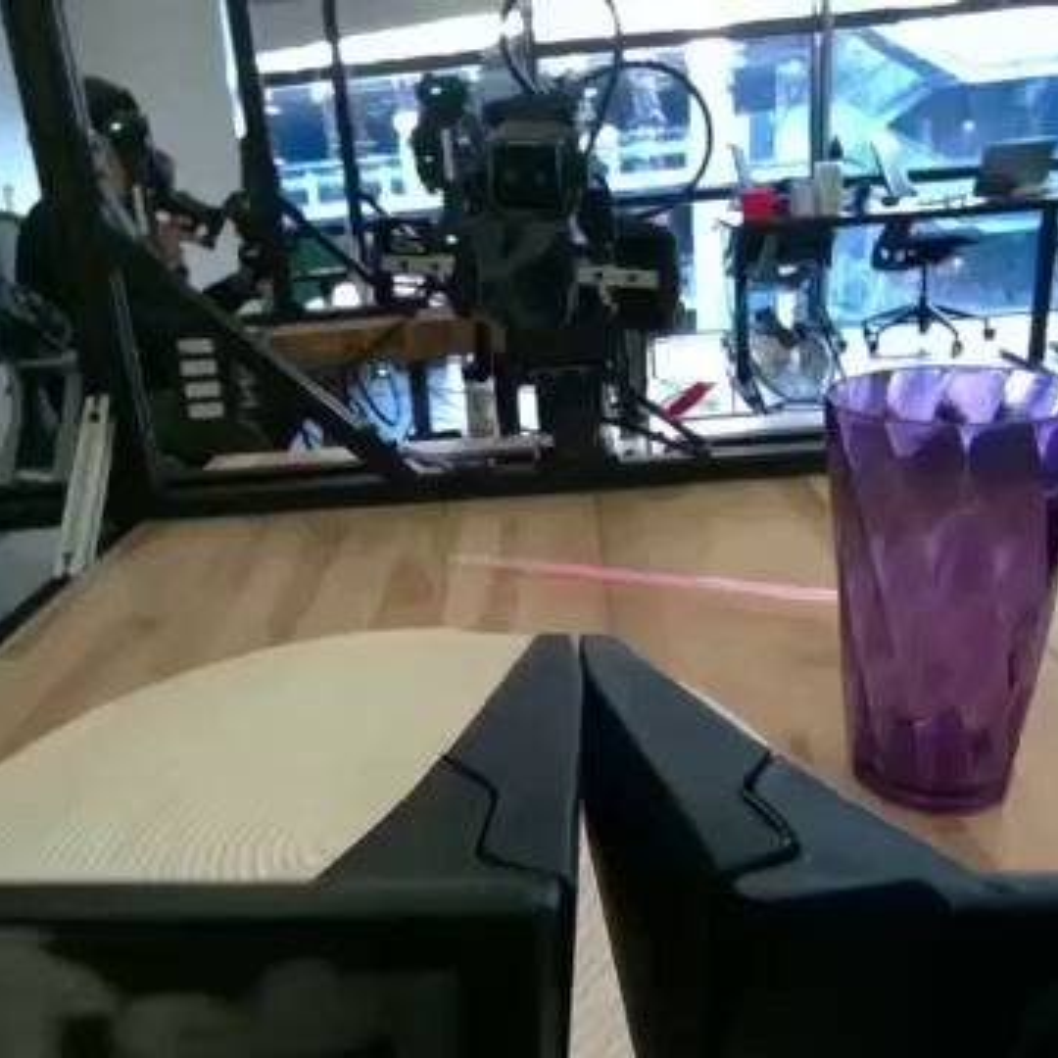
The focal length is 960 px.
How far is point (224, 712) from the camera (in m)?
0.479
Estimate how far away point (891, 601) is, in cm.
33.9
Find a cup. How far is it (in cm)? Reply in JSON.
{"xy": [956, 439], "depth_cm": 30.1}
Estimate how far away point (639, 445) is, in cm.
78.2
